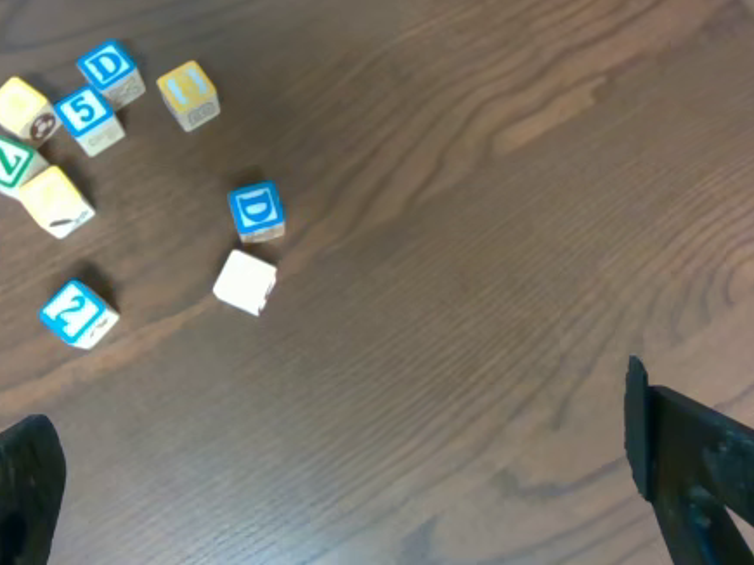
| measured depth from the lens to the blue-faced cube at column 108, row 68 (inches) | 15.3 |
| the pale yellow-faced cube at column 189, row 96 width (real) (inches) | 1.4 |
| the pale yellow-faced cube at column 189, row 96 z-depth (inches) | 15.4 |
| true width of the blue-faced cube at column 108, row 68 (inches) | 1.3 |
